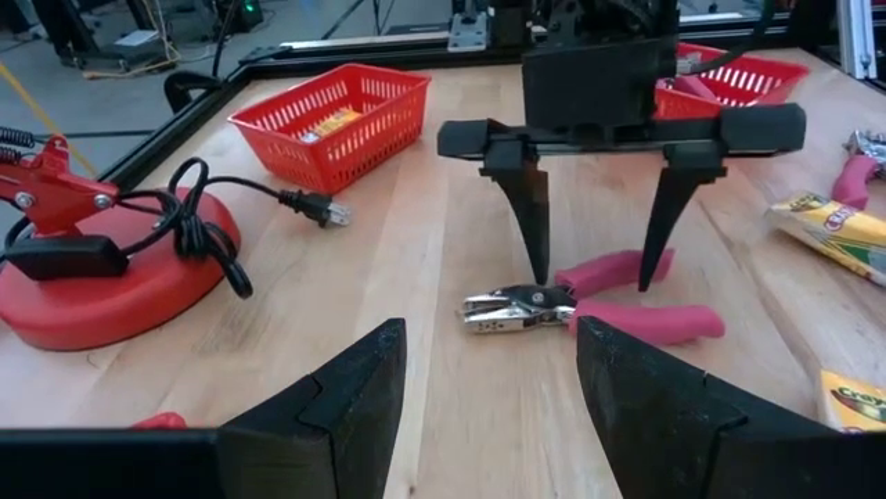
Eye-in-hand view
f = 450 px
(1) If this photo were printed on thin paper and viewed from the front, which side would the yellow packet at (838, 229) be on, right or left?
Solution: right
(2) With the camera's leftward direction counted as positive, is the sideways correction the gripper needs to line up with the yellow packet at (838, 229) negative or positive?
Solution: negative
